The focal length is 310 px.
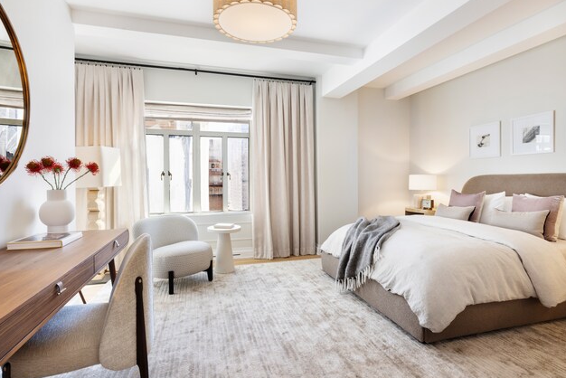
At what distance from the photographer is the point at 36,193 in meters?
2.03

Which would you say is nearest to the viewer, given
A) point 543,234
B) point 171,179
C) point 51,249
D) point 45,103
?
point 51,249

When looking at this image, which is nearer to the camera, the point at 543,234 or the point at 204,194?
the point at 543,234

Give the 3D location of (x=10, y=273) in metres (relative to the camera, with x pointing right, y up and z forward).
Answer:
(-1.08, -0.33, 1.22)

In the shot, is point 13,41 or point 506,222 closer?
point 13,41

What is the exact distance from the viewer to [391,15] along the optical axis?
9.50 feet

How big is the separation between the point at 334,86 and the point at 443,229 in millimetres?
2367

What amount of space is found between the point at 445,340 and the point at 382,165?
3483 millimetres

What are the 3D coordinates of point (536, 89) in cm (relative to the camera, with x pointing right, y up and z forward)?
(279, 110, 342)

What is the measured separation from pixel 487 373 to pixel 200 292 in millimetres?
2381

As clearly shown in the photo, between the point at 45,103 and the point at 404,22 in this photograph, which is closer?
the point at 45,103

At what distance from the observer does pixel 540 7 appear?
108 inches

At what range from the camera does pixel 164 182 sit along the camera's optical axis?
14.4 feet

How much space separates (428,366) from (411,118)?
4.43 meters

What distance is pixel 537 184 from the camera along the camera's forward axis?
329 cm

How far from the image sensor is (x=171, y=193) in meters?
4.43

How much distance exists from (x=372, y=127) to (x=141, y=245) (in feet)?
15.0

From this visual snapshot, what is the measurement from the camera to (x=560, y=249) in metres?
2.54

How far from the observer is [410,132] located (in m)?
5.42

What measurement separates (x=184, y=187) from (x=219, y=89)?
1488mm

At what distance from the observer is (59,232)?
6.35ft

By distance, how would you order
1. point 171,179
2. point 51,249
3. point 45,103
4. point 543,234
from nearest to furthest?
point 51,249 → point 45,103 → point 543,234 → point 171,179

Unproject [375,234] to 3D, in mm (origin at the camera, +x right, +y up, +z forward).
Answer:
(833, -410, 2796)
